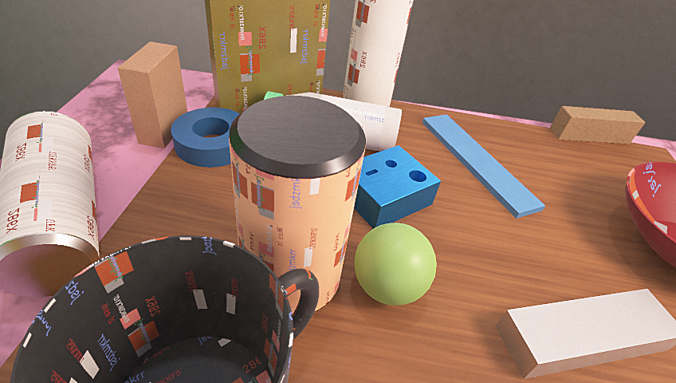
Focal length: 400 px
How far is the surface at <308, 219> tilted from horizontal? 90 deg
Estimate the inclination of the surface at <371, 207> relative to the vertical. 0 deg
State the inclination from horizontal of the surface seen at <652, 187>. 47 deg
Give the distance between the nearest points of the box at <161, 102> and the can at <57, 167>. 4 cm
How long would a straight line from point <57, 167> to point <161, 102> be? 11 cm
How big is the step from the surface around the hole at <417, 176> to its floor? 1 cm
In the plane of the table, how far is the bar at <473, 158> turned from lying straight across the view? 67 deg
